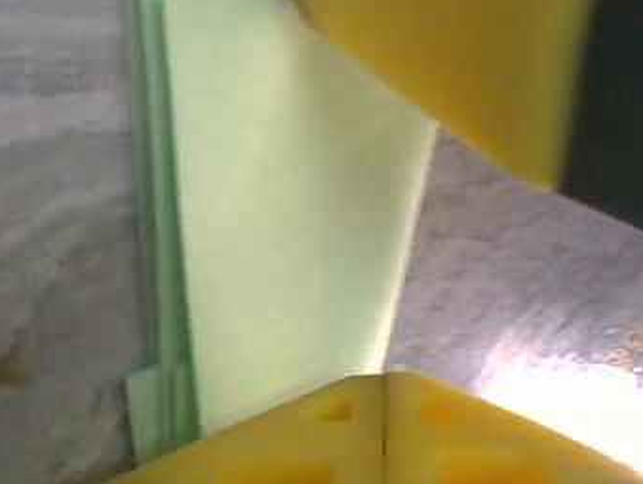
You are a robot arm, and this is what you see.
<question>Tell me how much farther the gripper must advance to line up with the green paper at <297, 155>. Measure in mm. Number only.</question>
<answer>18</answer>
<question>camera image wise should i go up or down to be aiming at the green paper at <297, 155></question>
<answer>up</answer>
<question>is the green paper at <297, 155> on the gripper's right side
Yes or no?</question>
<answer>No.</answer>
